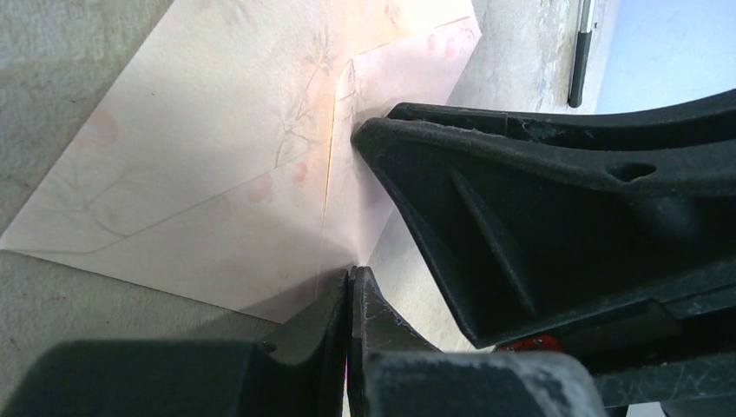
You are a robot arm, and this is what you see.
Input: Range to the point at (718, 31)?
Output: 508 mm.
Input: When you look at this picture and think about how far things are from the camera, which would you say is nearer, the point at (144, 18) or the point at (481, 294)?
Output: That would be the point at (144, 18).
Input: What's the camera's distance to the point at (494, 142)?
Output: Close to 103 mm.
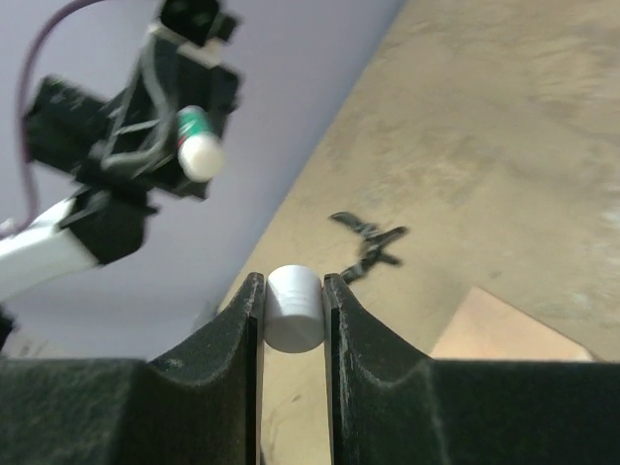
Input: Range to the point at (430, 291)?
Output: 458 mm.
Input: When you look at this picture and think about how far things are from the camera, which would you say is nearer, the point at (15, 120) or the point at (26, 143)?
Output: That would be the point at (26, 143).
Input: What's the camera's distance to the point at (309, 116)?
Output: Close to 819 mm.
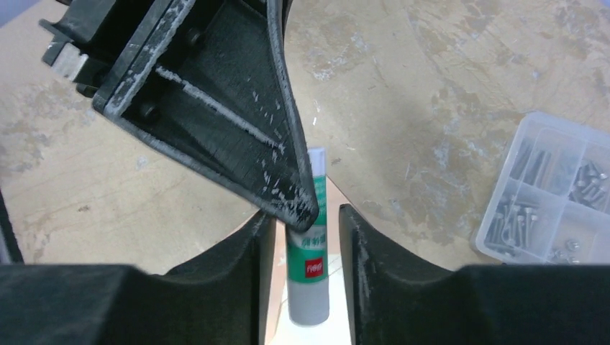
Input: Range to the point at (246, 60)?
Output: 115 mm.
Input: When you look at this picture and think about how far things are from the camera, which would you say is nearer, the point at (173, 224) or the point at (298, 196)?
Output: That would be the point at (298, 196).
Input: What's the camera's distance to the point at (546, 93)?
Output: Close to 317 mm.
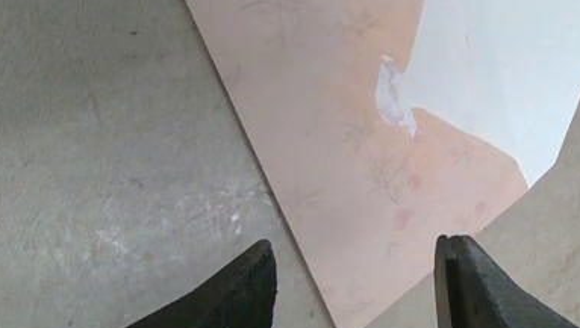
Input: Range to the point at (426, 145)?
Output: 253 mm.
Input: When you look at this picture and think about how far things are from the camera, which would you say is nearer, the point at (367, 65) or the point at (271, 265)?
Output: That would be the point at (271, 265).
Input: What's the camera's distance to the point at (215, 139)?
Output: Close to 215 mm.
